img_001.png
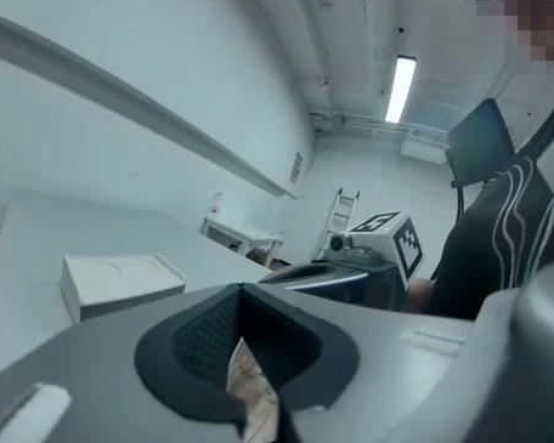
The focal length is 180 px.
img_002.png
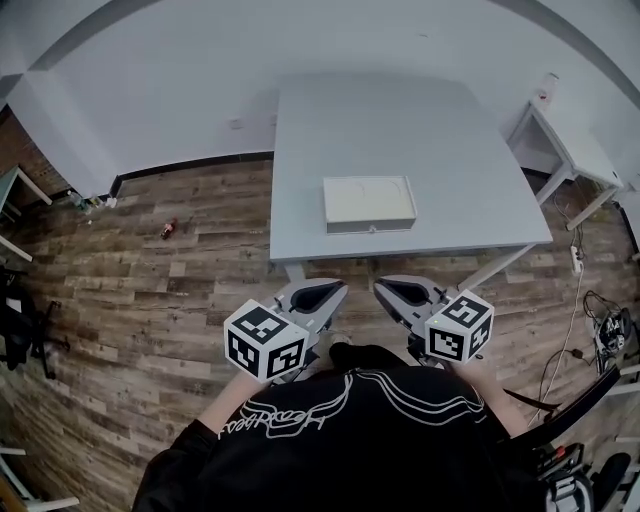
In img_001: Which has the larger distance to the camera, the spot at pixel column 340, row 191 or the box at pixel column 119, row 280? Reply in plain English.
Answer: Probably the spot at pixel column 340, row 191.
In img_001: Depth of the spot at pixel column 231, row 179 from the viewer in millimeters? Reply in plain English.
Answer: About 1952 millimeters.
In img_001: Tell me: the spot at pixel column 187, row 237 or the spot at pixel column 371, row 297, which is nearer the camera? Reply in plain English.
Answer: The closer one is the spot at pixel column 371, row 297.
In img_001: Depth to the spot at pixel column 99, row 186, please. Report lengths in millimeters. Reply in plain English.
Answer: It's 787 millimeters away.
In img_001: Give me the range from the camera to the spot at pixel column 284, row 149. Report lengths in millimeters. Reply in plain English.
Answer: 2599 millimeters from the camera.
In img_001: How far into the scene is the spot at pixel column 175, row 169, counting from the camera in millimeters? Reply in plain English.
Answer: Estimated at 1274 millimeters.
